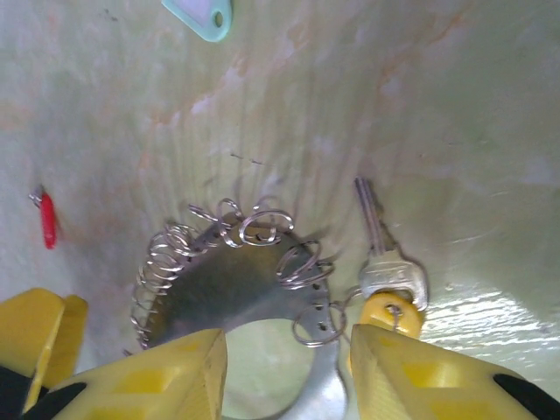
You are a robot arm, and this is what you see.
Question: Rotating the image by a half turn, which half holds the yellow tag near (389,311), left or right?
A. left
B. right
Answer: A. left

Question: Scanning the image left to right, which of the red key near (45,219) or the yellow tag near (389,311) would the arm reach last?
A. the red key
B. the yellow tag
Answer: B. the yellow tag

